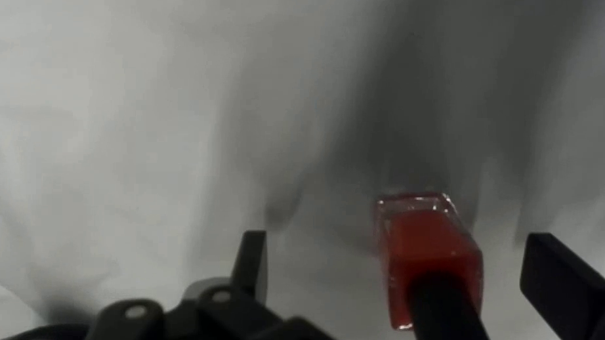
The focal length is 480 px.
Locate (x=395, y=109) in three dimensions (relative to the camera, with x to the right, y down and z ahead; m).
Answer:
(0.032, -0.020, 0.164)

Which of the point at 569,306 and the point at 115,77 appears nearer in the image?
the point at 569,306

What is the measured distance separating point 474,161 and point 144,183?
4.69 inches

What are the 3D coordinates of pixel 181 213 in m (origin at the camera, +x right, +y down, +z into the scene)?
(-0.046, 0.017, 0.182)

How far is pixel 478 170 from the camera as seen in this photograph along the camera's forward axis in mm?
171

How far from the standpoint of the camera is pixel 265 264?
14.4 cm

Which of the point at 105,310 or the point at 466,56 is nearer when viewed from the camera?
the point at 105,310

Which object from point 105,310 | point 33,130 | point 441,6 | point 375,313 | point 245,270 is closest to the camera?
point 105,310

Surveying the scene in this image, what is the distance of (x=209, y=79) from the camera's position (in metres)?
0.163

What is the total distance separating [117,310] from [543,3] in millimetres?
149

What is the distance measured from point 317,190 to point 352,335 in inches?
2.67

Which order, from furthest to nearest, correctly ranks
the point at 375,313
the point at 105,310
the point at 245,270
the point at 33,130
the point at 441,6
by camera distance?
the point at 375,313, the point at 33,130, the point at 441,6, the point at 245,270, the point at 105,310

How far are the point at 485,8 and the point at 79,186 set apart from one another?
0.503 feet

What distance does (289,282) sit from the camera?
191mm

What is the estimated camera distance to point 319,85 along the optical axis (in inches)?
6.38

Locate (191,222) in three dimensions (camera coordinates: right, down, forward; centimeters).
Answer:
(-4.2, 2.0, 18.3)

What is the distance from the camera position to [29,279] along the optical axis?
0.194 m

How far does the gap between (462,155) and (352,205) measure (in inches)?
1.68

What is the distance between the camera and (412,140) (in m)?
0.168

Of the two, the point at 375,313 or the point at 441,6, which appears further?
the point at 375,313

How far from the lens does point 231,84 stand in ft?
0.535

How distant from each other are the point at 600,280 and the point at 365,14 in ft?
0.333

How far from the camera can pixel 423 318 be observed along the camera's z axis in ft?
0.410
